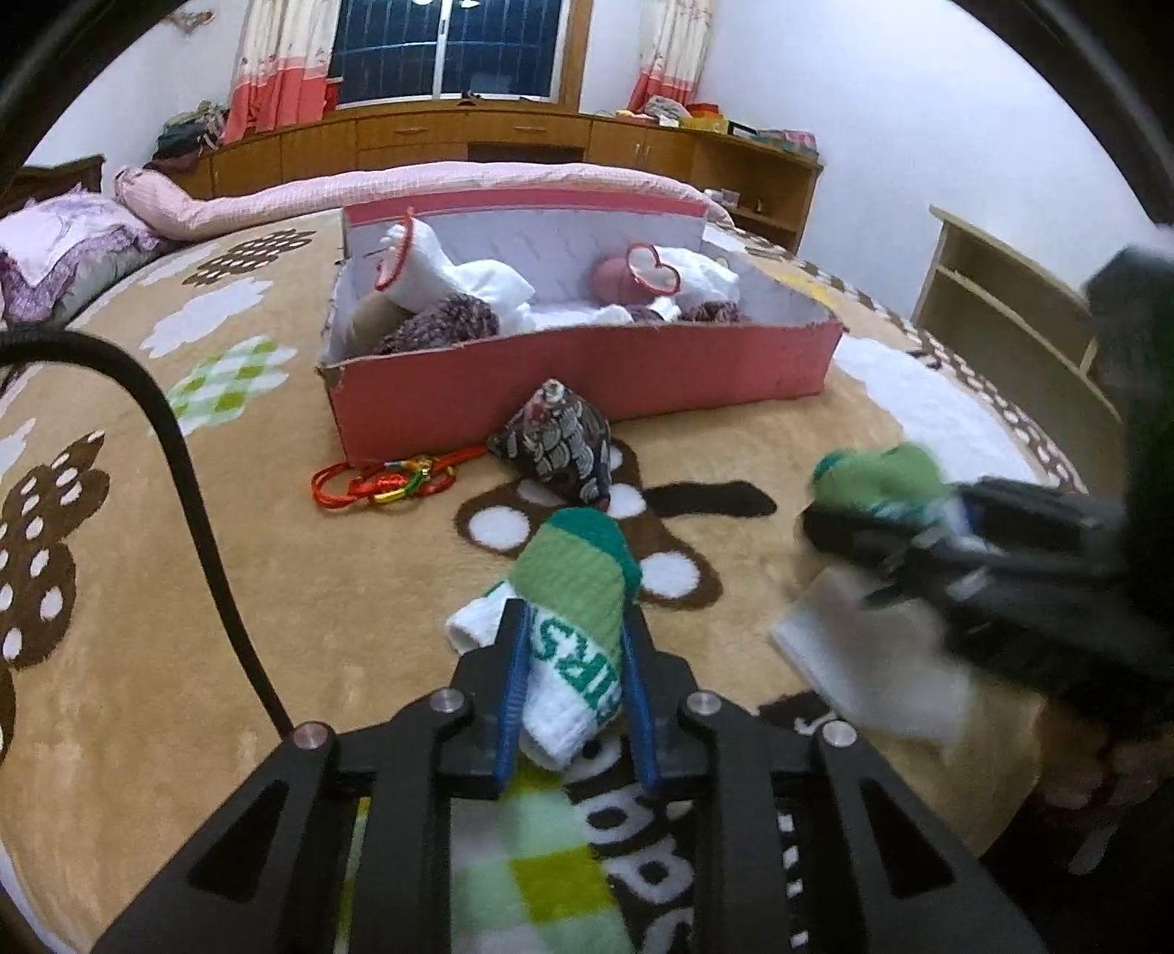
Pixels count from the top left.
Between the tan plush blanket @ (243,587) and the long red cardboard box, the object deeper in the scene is the long red cardboard box.
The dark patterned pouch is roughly 43 millimeters across.
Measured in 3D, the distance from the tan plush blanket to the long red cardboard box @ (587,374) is 155 millimeters.
